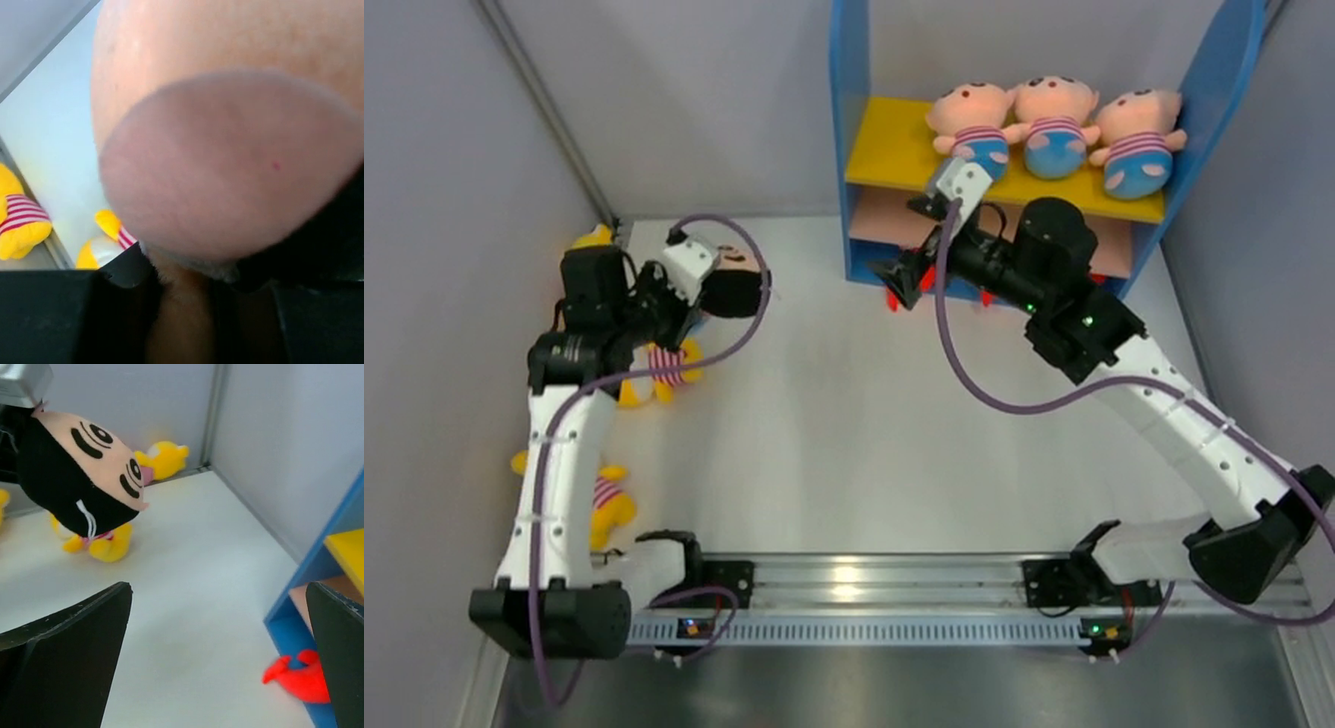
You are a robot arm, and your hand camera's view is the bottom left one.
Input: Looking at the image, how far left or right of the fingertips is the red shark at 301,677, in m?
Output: right 0.131 m
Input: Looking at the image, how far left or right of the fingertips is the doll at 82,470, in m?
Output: left 0.112 m
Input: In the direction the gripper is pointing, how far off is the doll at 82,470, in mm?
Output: approximately 121 mm
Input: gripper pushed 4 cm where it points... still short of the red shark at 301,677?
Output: yes
